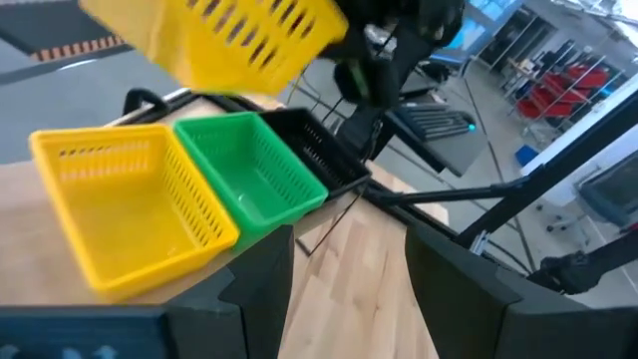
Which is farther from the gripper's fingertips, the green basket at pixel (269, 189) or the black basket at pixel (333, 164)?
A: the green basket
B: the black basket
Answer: B
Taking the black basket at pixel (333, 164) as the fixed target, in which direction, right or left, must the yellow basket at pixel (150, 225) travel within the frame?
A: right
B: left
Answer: A
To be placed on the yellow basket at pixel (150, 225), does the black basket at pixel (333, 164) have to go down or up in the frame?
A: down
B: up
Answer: A
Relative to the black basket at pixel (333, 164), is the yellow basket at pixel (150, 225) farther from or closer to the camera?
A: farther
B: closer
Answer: B
